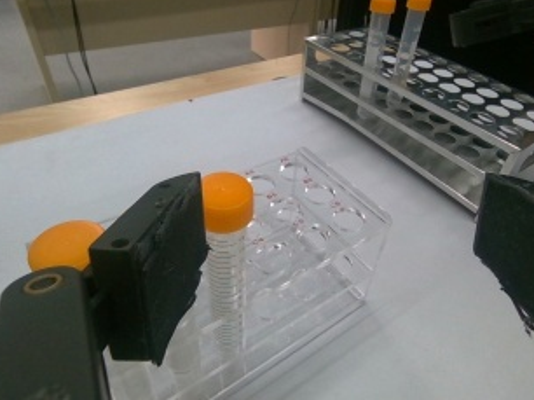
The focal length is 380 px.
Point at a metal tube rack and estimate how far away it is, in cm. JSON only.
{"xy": [466, 128], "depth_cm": 28.8}
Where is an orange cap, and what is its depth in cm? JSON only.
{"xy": [225, 186], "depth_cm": 13.2}
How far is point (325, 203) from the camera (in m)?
0.21
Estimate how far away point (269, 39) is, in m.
2.08
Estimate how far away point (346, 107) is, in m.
0.40
